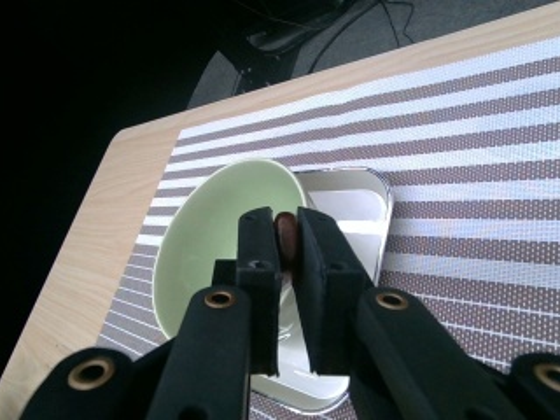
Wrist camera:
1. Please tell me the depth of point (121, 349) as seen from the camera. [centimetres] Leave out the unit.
34.9
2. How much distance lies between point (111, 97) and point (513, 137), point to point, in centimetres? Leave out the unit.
129.1
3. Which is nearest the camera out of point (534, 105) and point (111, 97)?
point (534, 105)
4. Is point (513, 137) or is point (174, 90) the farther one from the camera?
point (174, 90)
